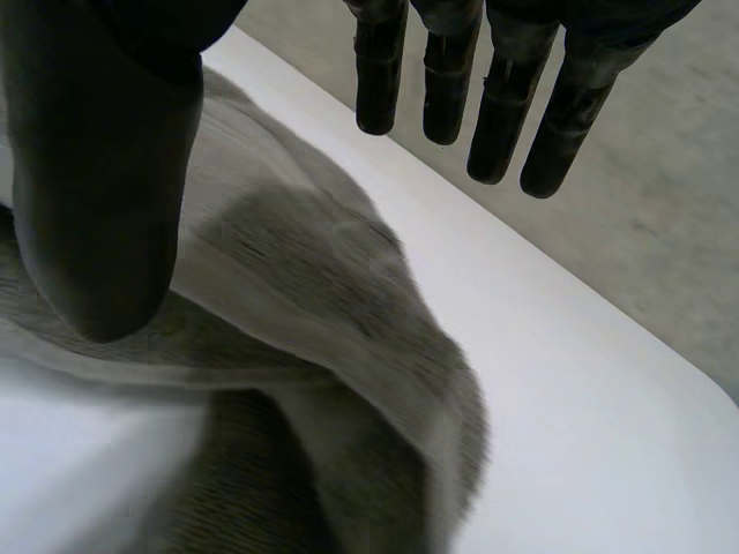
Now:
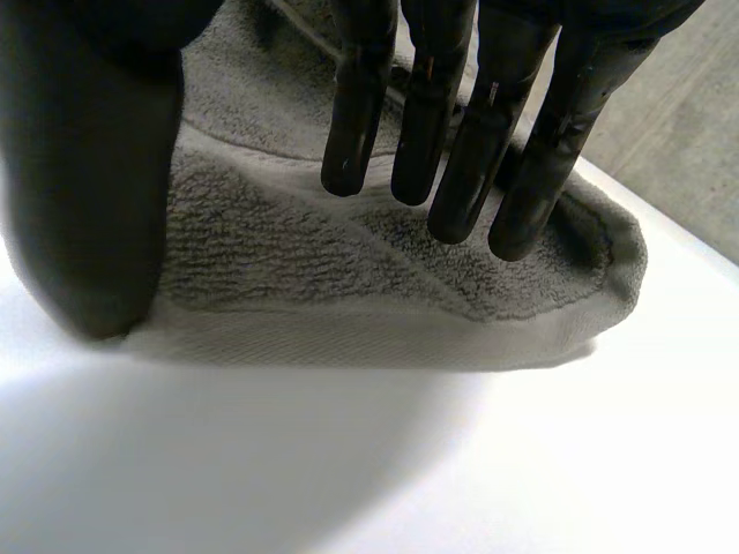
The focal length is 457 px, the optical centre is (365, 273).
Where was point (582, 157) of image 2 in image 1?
[348, 107]
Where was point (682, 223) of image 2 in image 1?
[426, 161]
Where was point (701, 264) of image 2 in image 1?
[423, 195]
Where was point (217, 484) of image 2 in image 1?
out of view
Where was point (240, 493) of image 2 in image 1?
out of view
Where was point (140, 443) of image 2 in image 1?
out of view
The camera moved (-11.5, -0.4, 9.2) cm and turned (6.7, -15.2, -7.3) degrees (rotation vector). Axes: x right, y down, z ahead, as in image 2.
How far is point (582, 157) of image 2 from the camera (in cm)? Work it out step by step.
Same point in image 1: (348, 107)
Lens distortion: small
With the camera's turn undone = (348, 107) rotated by (-6.7, 15.2, 7.3) degrees = (487, 168)
Shift in x = 487 − 582 = -95 px
Pixels from centre = 487 − 365 = 122 px
Depth = (focal length × move right − pixels from centre × move ahead) ÷ shift = (457 × (-11.5) − 122 × 9.2) ÷ (-95) = (-5255.5 − 1122.4) ÷ (-95) = -6377.9 ÷ (-95) = 67.1 cm
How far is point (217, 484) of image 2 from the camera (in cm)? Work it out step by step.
Same point in image 1: out of view, so can't triangulate
Depth by eye ≈ 13.4 cm
